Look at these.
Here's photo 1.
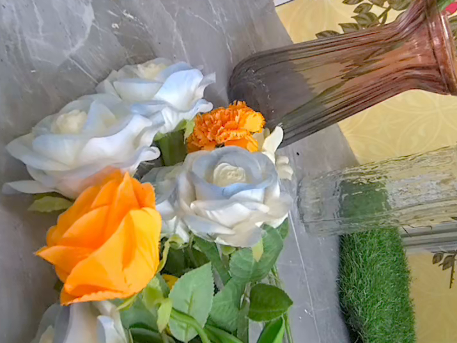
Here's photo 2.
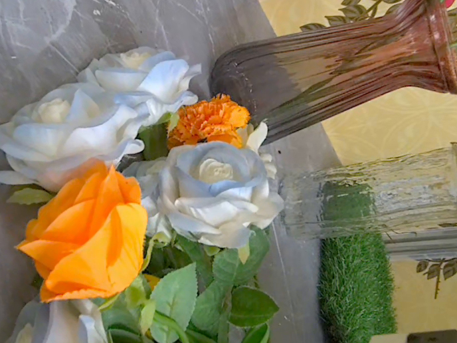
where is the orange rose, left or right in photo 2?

left

